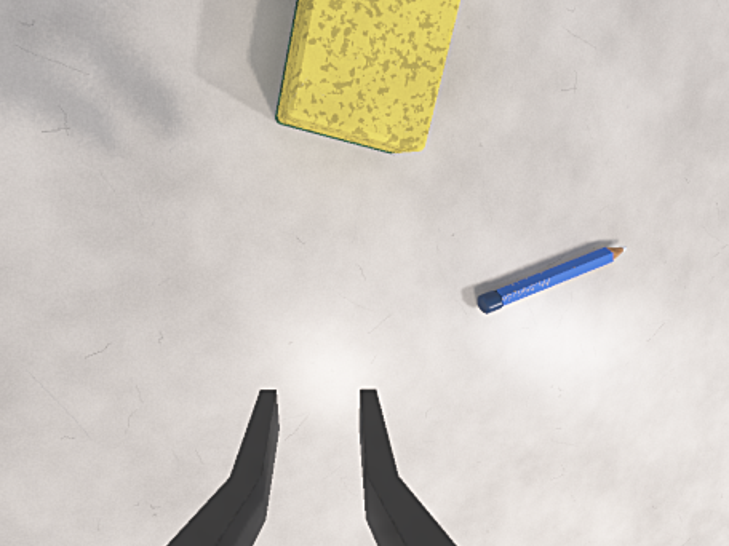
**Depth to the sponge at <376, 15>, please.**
16.1 cm

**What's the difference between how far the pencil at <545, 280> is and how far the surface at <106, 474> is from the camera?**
5.1 cm

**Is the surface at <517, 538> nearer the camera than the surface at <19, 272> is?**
No

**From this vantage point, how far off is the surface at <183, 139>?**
17.5 cm

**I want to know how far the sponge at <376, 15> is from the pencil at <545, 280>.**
15.8 cm

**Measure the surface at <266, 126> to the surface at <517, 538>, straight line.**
29.8 cm

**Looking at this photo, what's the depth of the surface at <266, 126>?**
18.5 cm

